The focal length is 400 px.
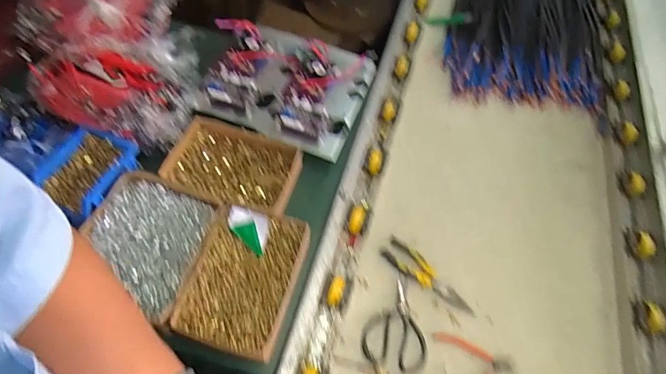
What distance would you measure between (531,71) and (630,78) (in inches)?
9.85

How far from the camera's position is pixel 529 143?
3.073 ft

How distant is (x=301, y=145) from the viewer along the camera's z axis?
0.73 meters

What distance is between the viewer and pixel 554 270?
816 millimetres

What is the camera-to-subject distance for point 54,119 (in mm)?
706

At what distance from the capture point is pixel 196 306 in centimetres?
58.7

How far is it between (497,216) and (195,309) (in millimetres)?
646

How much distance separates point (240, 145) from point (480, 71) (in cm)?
68.1

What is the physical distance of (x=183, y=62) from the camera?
800 millimetres

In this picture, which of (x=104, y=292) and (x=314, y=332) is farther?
(x=314, y=332)

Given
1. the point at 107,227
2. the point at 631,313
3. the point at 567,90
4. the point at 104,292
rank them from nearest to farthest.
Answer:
the point at 104,292 → the point at 107,227 → the point at 631,313 → the point at 567,90

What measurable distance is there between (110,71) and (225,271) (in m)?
0.43

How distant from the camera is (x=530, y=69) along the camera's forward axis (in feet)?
3.52

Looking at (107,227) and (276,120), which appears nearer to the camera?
(107,227)

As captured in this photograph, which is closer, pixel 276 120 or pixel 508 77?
pixel 276 120

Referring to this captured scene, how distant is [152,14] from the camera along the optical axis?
860 mm

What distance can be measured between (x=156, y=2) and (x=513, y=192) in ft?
2.90

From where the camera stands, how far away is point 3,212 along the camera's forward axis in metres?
0.29

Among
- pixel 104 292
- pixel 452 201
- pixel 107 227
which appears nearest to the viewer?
pixel 104 292

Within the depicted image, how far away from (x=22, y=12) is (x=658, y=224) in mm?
1358

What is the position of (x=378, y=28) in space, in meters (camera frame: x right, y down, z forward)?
(0.193, -0.663, 1.664)

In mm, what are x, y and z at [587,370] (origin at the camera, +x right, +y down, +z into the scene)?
(457, 329, 711)

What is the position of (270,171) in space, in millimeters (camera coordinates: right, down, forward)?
(-116, -29, 750)
